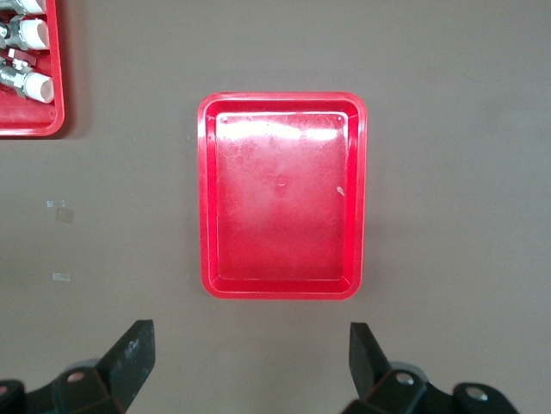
the tray at pixel x=284, y=154 horizontal offset from tool tip ... 2.6 centimetres right
the tray at pixel x=284, y=154 distance from lens ... 55.4 centimetres
